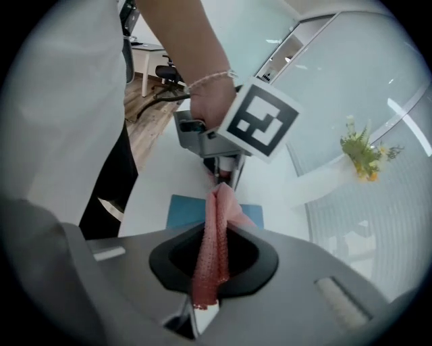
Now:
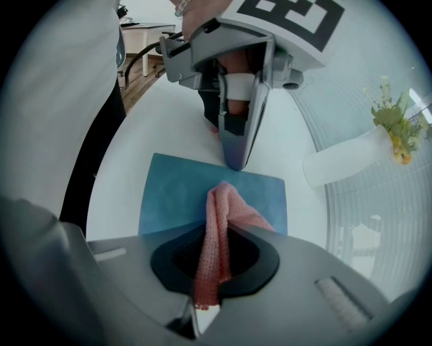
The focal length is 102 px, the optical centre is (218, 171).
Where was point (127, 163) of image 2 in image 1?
[152, 201]
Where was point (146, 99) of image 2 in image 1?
[158, 148]
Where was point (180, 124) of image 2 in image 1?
[186, 171]
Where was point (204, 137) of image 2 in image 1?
[203, 180]
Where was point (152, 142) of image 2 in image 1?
[168, 186]
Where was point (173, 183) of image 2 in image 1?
[186, 215]
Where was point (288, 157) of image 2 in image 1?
[268, 186]
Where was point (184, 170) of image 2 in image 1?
[192, 206]
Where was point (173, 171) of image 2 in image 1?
[185, 207]
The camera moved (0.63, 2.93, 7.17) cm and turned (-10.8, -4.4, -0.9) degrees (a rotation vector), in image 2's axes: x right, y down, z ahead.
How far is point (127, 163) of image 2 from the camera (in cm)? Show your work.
In image 1: (152, 201)
Lens distortion: too large to triangulate
Depth ≈ 9.9 cm
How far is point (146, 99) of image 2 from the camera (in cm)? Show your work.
In image 1: (158, 148)
Lens distortion: too large to triangulate
Depth ≈ 13.0 cm
